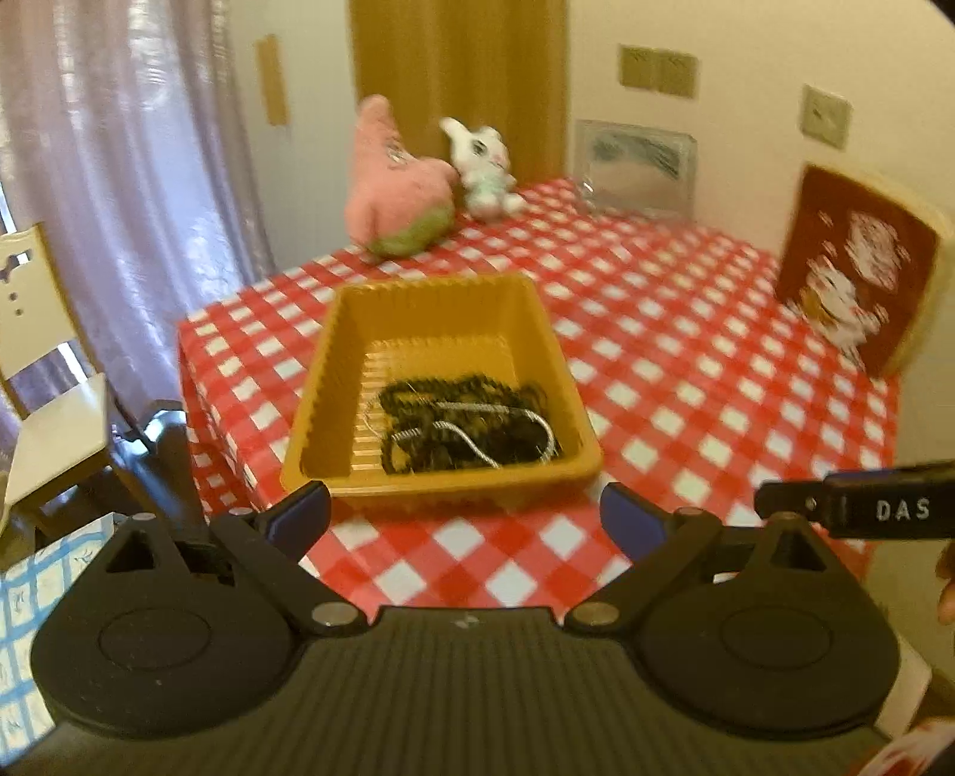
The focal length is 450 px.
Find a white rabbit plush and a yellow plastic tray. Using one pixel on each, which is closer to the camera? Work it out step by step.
White rabbit plush: at (478, 154), depth: about 67.1 cm
Yellow plastic tray: at (439, 327), depth: about 48.2 cm
Depths: 48.2 < 67.1
Closer: yellow plastic tray
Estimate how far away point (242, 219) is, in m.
1.255
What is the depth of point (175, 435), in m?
1.380
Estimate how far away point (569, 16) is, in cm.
69.5
